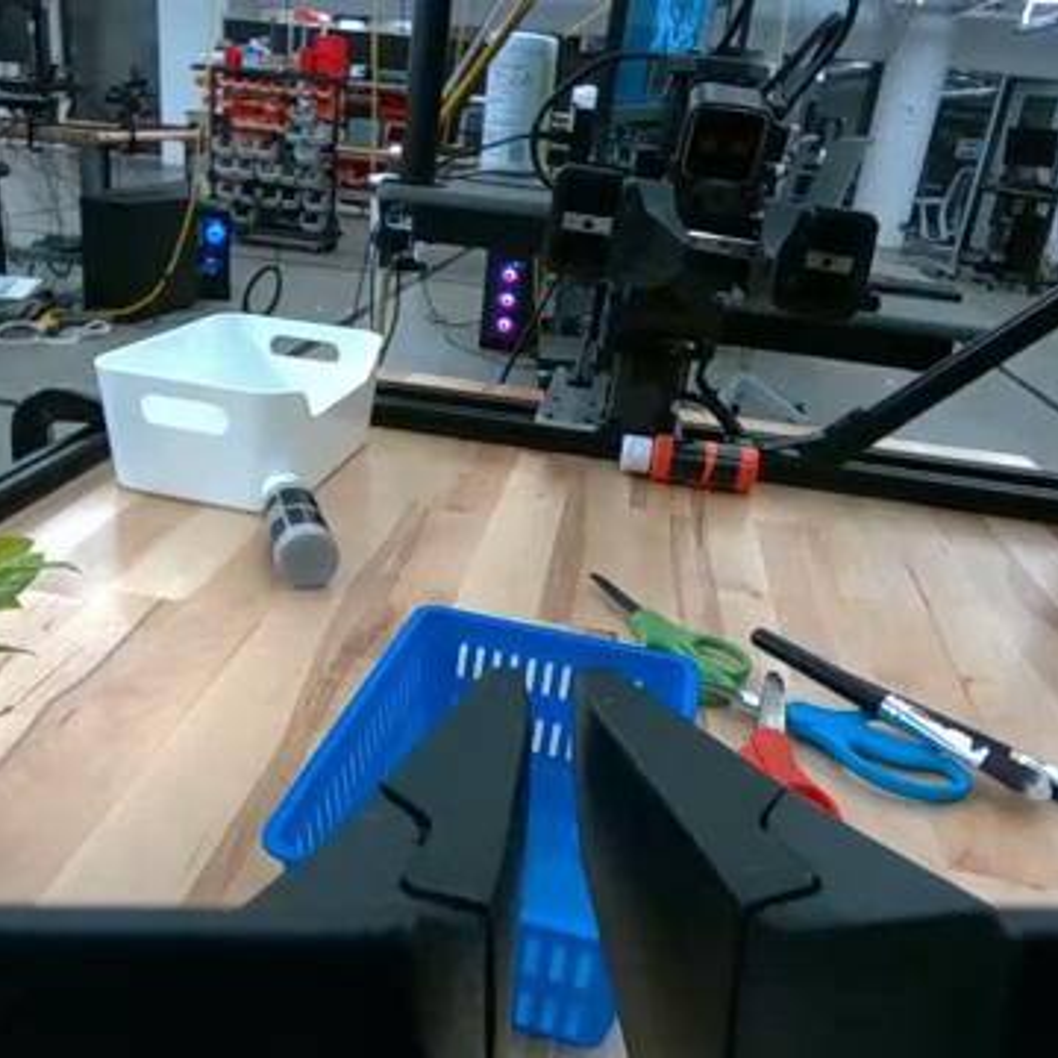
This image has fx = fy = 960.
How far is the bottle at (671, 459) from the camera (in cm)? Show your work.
Actual size: about 9.9 cm
Edge pixels: (621, 454), (755, 469)
Size in the image = sqrt((755 - 621)^2 + (469 - 454)^2) = 135 px
Distance = focal length * actual size / size in the image = 960 * 9.9 / 135 = 70.4 cm
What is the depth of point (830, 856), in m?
0.06
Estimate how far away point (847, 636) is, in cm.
52.0
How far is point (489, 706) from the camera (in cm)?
9.3
